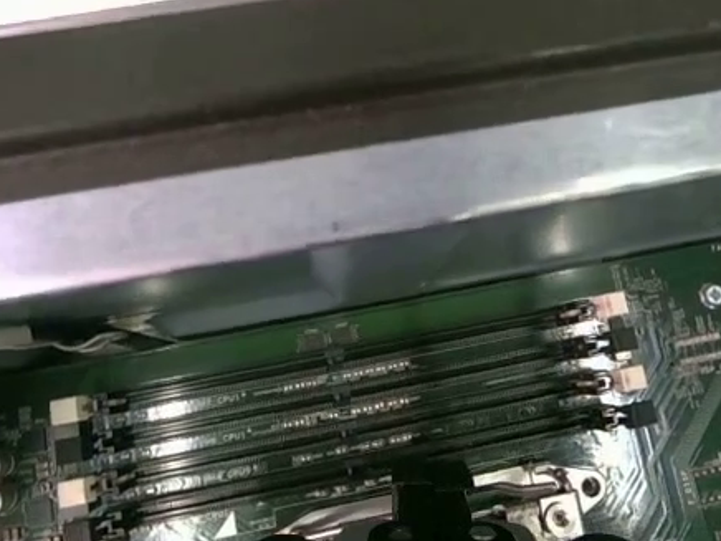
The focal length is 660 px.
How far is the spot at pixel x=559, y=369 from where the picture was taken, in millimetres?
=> Approx. 193 millimetres.
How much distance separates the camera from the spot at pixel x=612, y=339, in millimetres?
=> Approx. 183 millimetres.
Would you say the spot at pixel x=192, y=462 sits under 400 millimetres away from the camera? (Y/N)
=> Y.
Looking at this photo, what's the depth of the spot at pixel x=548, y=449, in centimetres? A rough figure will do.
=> Approx. 19 centimetres.
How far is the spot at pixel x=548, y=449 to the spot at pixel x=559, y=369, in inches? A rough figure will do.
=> Approx. 1 inch.
